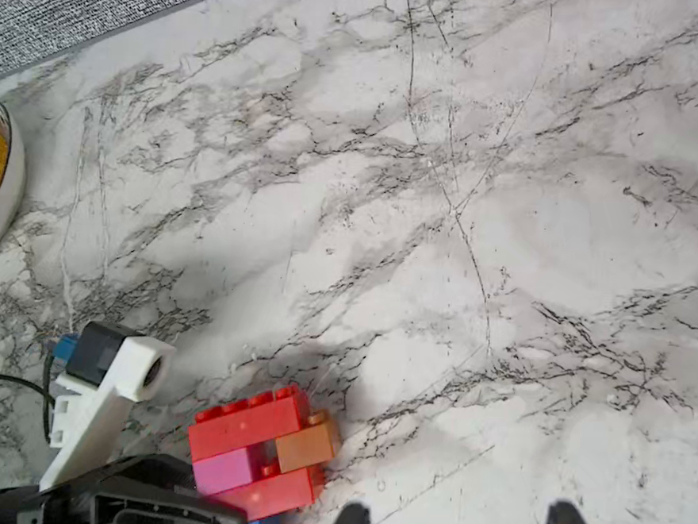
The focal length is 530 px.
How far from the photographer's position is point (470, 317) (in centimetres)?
33.2

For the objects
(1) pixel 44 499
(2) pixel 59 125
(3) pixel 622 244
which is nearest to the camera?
(3) pixel 622 244

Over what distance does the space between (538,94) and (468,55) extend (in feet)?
0.226

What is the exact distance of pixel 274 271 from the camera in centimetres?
43.0

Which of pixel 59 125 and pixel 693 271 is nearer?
pixel 693 271

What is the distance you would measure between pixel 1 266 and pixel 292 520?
1.426 feet

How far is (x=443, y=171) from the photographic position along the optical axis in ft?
1.220

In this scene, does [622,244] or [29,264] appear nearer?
[622,244]

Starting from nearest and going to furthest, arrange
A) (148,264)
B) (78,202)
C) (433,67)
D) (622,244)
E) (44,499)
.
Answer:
(622,244) < (44,499) < (433,67) < (148,264) < (78,202)

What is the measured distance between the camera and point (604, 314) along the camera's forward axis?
28.6cm

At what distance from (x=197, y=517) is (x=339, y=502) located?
80 millimetres

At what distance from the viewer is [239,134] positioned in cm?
49.9

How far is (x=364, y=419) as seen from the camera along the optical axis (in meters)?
0.354

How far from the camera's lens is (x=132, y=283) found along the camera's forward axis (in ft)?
1.684

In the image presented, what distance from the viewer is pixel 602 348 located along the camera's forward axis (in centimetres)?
28.2

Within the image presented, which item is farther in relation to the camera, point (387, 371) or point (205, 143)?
point (205, 143)

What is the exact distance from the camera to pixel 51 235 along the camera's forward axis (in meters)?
0.600

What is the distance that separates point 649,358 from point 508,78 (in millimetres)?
204

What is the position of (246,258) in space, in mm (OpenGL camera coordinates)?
(-76, 4, -451)

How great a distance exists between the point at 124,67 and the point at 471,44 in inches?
15.89

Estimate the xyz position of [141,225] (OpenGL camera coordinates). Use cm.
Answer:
(-18.0, 3.2, -53.2)

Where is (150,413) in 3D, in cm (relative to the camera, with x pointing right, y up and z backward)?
(-14.5, -10.7, -45.5)

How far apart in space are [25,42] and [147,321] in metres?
0.418
